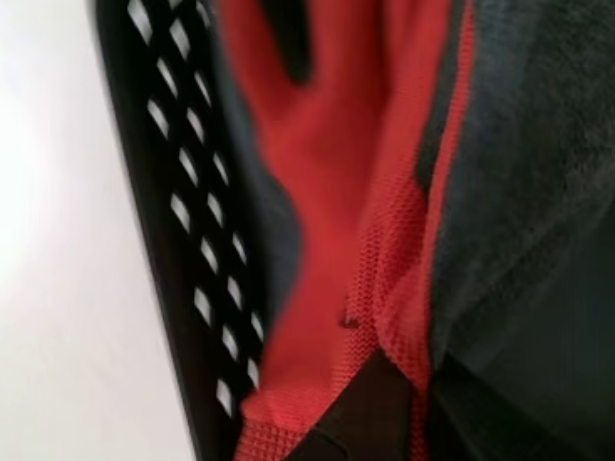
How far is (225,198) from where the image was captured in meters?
0.176

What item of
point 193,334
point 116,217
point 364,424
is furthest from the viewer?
point 116,217

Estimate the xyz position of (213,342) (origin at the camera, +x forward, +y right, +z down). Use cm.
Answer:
(15.9, -2.3, 2.7)

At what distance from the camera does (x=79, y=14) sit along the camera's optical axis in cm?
20.6

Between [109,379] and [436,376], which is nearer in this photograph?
[436,376]

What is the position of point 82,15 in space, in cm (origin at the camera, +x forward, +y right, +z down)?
(20.6, -6.8, -6.5)

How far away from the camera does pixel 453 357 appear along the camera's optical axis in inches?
3.87

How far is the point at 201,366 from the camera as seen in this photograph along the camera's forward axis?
0.501 ft

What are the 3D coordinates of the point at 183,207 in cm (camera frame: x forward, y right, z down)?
(16.2, -3.0, -0.6)

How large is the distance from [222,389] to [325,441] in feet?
0.307

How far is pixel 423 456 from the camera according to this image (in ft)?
0.288

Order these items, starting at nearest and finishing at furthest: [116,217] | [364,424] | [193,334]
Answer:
[364,424], [193,334], [116,217]

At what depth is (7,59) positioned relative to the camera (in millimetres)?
213

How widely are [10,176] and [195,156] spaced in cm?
8.3

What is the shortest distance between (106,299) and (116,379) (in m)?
0.027

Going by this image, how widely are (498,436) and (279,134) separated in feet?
0.324

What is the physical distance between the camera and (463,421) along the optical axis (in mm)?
75

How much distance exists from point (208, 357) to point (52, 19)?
12.2cm

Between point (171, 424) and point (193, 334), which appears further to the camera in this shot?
point (171, 424)

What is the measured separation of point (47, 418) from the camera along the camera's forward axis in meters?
0.223

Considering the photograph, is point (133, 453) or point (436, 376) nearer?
point (436, 376)

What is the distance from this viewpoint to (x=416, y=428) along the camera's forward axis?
0.087 meters
